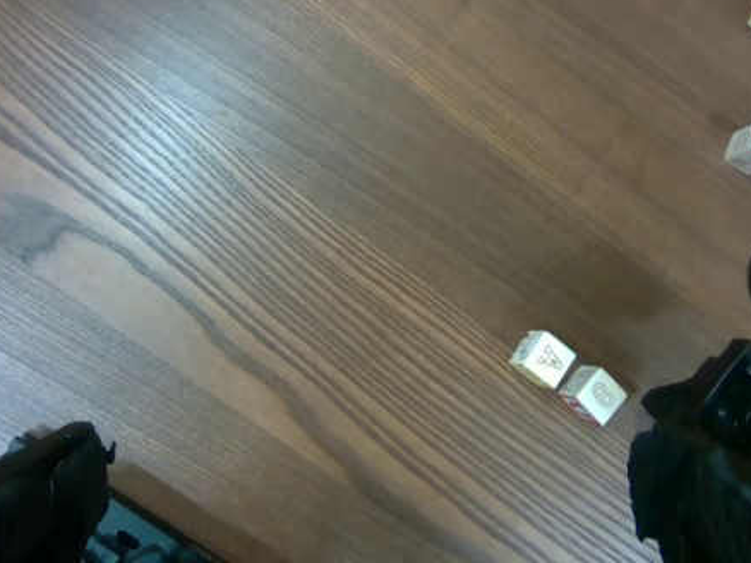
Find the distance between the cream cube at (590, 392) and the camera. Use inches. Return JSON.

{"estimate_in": 15.6}

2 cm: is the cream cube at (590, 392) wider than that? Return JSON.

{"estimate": true}

